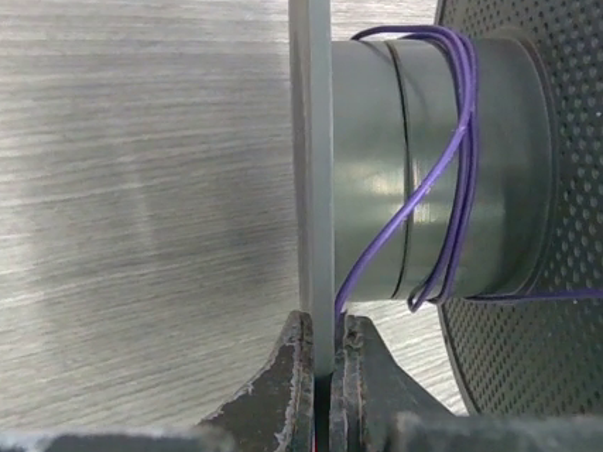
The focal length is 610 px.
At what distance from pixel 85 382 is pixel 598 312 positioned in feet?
0.618

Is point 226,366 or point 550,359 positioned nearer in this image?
point 550,359

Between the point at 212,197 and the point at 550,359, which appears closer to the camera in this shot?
the point at 550,359

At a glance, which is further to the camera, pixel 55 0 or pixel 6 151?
pixel 55 0

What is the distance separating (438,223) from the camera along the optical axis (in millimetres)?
168

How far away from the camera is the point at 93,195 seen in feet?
0.852

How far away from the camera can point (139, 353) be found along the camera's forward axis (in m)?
0.252

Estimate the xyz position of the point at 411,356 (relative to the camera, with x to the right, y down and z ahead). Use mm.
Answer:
(59, 69, 317)

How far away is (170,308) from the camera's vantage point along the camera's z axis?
0.263 meters

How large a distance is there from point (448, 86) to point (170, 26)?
0.568ft

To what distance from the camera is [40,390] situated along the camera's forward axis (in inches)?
9.15

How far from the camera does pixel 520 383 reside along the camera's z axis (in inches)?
6.80

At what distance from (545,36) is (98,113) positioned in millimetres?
185

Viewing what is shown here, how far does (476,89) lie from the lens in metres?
0.166

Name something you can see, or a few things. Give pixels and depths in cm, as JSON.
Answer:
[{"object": "spool", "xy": [595, 125], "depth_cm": 14.6}]

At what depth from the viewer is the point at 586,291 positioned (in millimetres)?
140

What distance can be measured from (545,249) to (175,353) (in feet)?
0.525

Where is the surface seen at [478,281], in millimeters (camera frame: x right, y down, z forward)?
(52, 16, 175)
